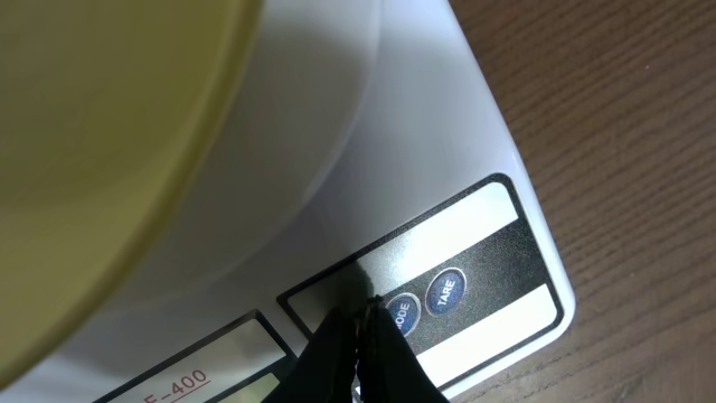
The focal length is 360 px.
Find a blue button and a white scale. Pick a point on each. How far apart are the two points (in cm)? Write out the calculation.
Blue button: at (445, 290), depth ~ 10.0 cm
White scale: at (421, 217), depth ~ 9.3 cm
Difference across the image ~ 2.2 cm
Depth difference = 10.0 - 9.3 = 0.7 cm
Straight-line distance = sqrt(difference across the image**2 + depth difference**2) = sqrt(2.2**2 + 0.7**2) = 2.3 cm
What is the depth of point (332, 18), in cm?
7.1
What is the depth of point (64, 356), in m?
0.09
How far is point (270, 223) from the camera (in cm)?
8.2
